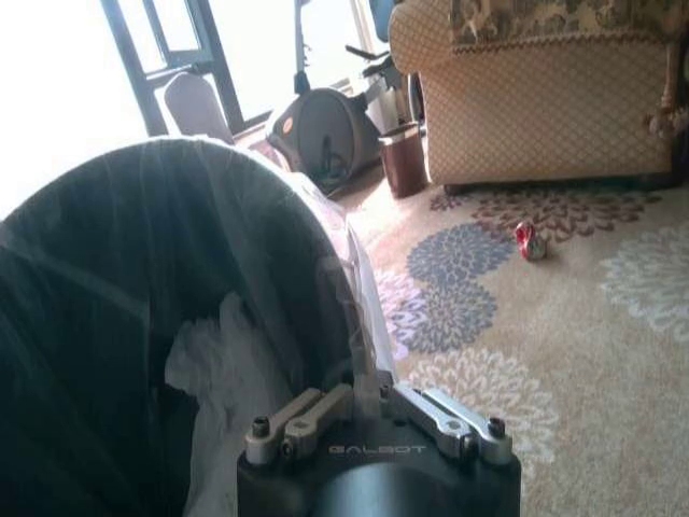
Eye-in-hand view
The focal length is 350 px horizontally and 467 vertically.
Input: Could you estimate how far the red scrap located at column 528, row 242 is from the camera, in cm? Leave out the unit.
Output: 99.2
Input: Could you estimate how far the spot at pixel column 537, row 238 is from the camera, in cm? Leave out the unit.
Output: 99.1
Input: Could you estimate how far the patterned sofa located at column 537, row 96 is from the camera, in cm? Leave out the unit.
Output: 119.1
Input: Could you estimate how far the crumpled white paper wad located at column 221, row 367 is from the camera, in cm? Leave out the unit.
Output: 22.4
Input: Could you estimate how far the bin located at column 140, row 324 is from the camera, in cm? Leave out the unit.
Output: 22.3
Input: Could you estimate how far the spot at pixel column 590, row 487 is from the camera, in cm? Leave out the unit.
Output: 50.9
